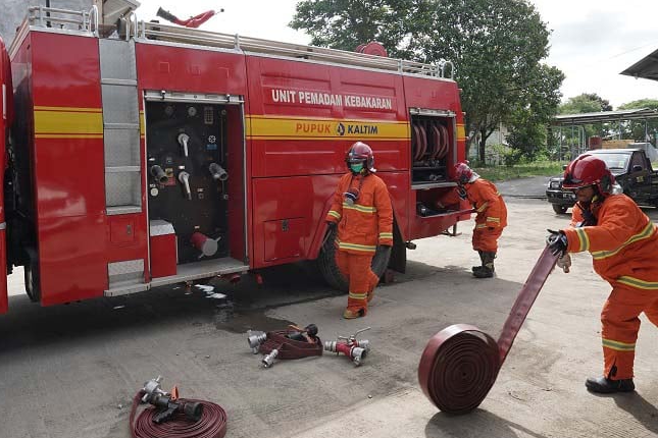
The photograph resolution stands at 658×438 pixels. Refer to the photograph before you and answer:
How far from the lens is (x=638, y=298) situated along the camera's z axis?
3.68 metres

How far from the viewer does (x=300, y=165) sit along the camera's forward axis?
5.73 meters

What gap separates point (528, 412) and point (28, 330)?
4.33m

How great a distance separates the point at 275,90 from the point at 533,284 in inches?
128

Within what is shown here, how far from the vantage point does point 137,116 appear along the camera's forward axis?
4.49 m

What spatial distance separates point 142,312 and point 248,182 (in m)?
1.80

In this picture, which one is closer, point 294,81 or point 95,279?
point 95,279

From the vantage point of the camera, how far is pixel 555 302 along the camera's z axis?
6.19 m

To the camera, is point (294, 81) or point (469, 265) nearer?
point (294, 81)

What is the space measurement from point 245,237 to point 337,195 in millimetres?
1087

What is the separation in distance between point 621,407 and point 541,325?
5.55 feet

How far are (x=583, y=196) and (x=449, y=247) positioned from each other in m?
6.15

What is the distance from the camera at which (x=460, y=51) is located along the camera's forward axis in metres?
26.1

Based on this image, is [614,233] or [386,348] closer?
[614,233]

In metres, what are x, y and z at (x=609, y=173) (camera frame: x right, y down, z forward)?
(1.93, -0.33, 3.83)

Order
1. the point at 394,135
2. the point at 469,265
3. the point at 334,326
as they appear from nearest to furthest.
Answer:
1. the point at 334,326
2. the point at 394,135
3. the point at 469,265

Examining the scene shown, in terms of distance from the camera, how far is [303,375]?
4.07m

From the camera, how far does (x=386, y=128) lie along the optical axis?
21.8 feet

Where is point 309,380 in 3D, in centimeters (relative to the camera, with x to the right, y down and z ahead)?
(-15, 117, 399)

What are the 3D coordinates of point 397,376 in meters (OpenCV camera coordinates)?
(0.49, 1.15, 4.09)

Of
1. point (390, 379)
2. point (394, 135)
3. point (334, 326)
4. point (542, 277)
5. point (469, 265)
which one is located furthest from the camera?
point (469, 265)

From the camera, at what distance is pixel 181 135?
5.24m

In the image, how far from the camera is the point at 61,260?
165 inches
